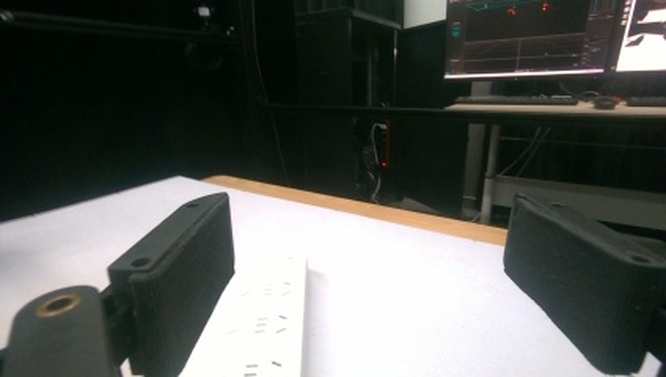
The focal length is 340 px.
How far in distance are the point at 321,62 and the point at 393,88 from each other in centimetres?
72.2

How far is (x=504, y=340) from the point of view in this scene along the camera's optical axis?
262 millimetres

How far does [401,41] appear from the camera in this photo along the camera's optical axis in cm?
210.9

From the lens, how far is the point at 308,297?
310 millimetres

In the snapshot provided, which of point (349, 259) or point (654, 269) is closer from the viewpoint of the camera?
point (654, 269)

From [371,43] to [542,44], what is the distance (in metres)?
0.856

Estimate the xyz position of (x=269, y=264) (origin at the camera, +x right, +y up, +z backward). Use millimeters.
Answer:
(-59, -72, -319)

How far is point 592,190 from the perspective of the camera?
4.570 feet

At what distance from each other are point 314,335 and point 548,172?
1.976 m

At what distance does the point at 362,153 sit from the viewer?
2.119m

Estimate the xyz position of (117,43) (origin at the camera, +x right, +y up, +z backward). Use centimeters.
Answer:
(-55.1, 37.1, -86.6)

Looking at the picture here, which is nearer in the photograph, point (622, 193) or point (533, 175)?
point (622, 193)

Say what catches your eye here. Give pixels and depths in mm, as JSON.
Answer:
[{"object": "power strip", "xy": [259, 330], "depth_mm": 236}]

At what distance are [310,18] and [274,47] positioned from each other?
26.8cm

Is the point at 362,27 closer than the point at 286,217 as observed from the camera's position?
No

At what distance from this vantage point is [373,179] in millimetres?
2175

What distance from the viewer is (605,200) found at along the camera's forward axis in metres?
1.341

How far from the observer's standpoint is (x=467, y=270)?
1.167 feet
